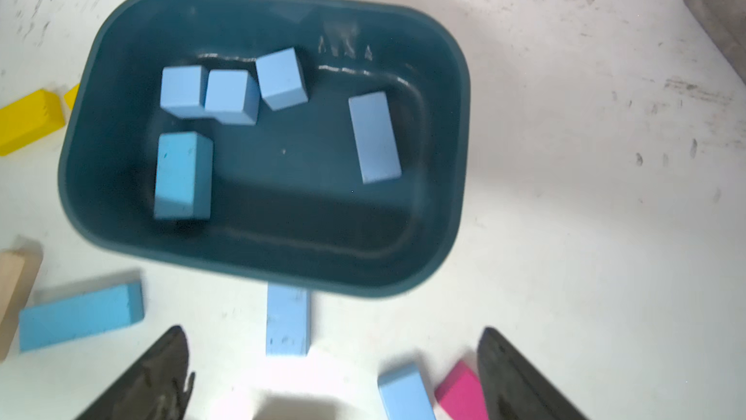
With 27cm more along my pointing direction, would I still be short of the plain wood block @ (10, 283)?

no

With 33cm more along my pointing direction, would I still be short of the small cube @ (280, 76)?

no

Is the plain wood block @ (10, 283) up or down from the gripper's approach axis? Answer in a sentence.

To aim directly at the plain wood block @ (10, 283), the end effector must shift, in its own frame, down.

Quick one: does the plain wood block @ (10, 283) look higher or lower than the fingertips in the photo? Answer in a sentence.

The plain wood block @ (10, 283) is higher in the photo.

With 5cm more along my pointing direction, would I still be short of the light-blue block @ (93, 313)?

yes

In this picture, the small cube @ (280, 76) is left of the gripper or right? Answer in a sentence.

Compared with the jaws, the small cube @ (280, 76) is off to the left.

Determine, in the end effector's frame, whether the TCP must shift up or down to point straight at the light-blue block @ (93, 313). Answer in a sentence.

To aim directly at the light-blue block @ (93, 313), the end effector must shift, in its own frame, down.

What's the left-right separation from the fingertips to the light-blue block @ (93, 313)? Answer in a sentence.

I need to move sideways to line up with the light-blue block @ (93, 313), and the move is 17.7cm left.

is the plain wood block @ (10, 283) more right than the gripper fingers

no

